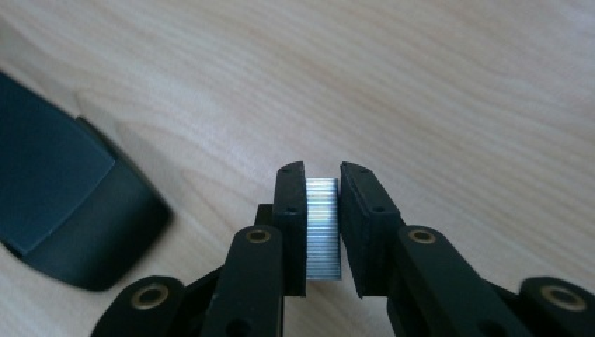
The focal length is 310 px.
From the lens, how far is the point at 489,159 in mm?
136

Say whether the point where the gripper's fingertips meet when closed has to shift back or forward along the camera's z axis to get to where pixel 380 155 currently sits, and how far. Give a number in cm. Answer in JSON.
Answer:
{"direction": "forward", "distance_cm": 2.4}

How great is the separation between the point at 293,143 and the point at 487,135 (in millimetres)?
90

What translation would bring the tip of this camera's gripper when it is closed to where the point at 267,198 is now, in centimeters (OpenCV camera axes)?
(-2.1, 0.6, 1.6)

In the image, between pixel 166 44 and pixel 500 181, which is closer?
pixel 500 181

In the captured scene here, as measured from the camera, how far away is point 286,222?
0.246ft

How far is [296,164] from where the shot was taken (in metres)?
0.10

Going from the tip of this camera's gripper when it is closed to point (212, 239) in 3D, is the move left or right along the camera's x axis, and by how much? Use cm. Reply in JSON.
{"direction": "left", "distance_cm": 4.3}

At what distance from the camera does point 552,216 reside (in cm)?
12.8

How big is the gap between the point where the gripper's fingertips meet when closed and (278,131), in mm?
39

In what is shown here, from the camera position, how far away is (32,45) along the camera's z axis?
0.497 ft

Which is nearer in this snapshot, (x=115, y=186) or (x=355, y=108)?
(x=115, y=186)

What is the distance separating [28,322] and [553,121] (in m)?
0.24

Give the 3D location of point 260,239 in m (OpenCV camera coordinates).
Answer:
(-0.009, 0.017, 0.071)

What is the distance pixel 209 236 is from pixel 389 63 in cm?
11.7

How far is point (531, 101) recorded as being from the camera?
0.15m

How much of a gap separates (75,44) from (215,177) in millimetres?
104

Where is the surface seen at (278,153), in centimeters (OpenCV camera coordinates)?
(-0.8, -0.6, 13.5)

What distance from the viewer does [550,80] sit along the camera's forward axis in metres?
0.15

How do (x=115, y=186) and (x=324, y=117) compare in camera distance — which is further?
(x=324, y=117)

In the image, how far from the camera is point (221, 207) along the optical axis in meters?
0.13

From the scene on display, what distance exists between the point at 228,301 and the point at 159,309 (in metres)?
0.01

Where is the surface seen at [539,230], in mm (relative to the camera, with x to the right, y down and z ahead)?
(101, 26, 126)

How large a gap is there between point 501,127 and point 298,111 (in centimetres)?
9.5

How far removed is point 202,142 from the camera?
136 millimetres
